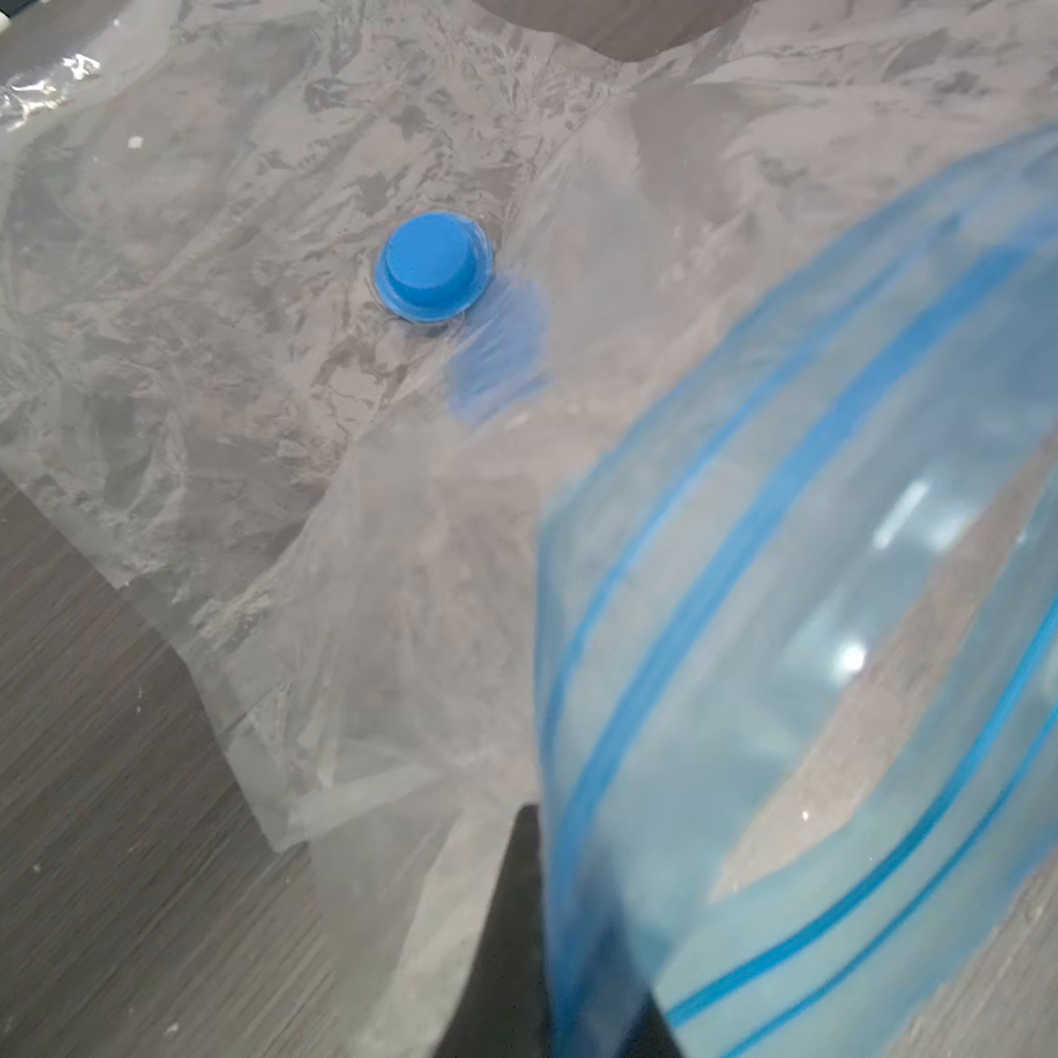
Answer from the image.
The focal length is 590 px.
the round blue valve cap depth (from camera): 24 centimetres
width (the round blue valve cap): 5 centimetres
